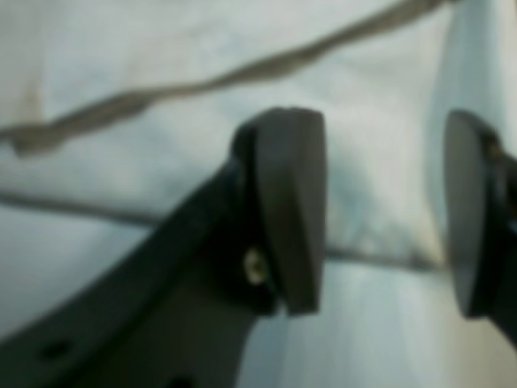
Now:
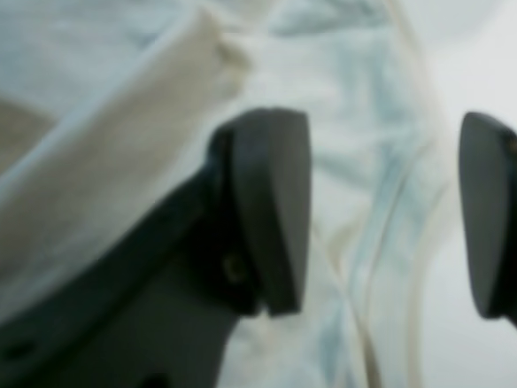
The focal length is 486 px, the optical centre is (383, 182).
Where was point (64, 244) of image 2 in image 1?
hidden
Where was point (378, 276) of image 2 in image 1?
out of view
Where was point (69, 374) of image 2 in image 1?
on the gripper
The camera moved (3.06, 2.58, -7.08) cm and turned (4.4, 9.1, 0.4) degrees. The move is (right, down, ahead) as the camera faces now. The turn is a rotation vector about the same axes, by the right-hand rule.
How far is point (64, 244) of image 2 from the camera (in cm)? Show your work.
Match in image 1: hidden, so can't triangulate
Estimated depth ≈ 21.4 cm
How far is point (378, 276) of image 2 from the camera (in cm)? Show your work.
Match in image 1: out of view, so can't triangulate
Estimated depth ≈ 22.0 cm
